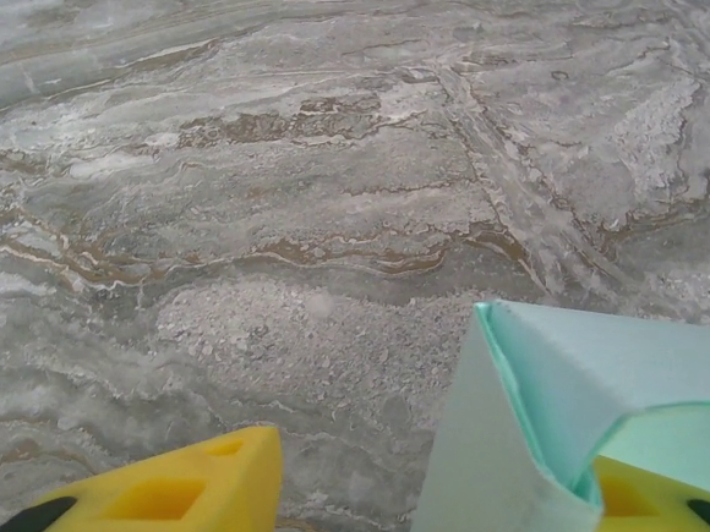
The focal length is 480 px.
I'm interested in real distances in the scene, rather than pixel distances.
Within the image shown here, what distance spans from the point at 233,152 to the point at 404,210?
0.320 feet

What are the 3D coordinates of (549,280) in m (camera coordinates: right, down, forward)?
(0.090, 0.007, 0.219)

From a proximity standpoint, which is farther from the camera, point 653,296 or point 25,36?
point 25,36

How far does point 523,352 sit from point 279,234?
171mm

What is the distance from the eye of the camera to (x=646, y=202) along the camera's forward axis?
10.16 inches

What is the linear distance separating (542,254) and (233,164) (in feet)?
0.536

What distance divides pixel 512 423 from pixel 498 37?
37.1 cm

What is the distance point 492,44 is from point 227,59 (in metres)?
0.193

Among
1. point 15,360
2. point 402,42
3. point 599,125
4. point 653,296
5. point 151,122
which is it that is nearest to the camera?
point 15,360

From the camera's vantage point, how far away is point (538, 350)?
0.065 meters

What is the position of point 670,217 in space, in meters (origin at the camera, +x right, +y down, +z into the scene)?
(0.170, -0.026, 0.251)

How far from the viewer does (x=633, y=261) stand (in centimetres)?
23.0

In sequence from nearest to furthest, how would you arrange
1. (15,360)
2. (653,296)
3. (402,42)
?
(15,360) → (653,296) → (402,42)

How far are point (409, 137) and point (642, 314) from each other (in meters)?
0.153

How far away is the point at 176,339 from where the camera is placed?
0.188 m

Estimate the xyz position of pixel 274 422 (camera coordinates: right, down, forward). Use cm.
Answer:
(-2.8, 5.6, 17.1)

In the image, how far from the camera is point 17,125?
0.261 m

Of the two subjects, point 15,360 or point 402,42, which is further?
point 402,42

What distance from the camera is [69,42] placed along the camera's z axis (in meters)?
0.317

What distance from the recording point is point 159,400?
0.173m

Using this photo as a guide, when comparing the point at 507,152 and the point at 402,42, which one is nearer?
the point at 507,152

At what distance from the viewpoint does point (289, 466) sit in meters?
0.161

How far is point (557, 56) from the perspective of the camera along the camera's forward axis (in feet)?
1.159
